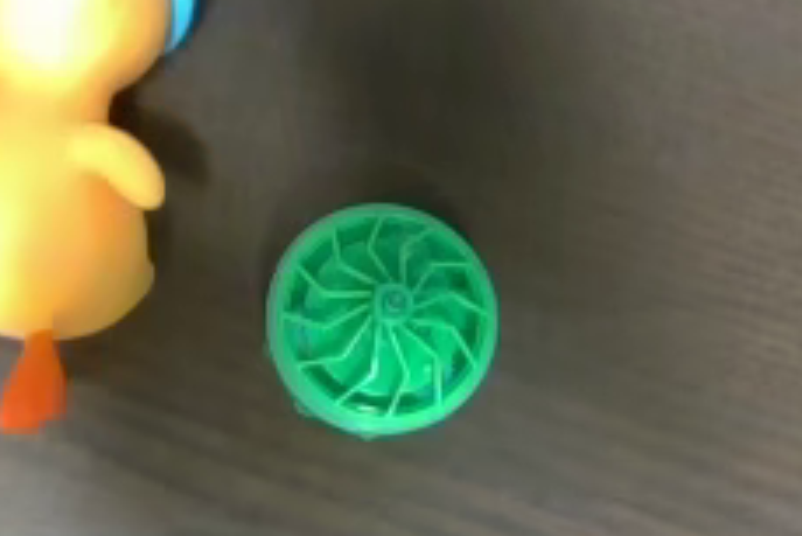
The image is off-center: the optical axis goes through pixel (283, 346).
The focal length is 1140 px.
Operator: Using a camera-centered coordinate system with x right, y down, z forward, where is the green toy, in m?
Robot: (0.021, -0.012, 0.249)
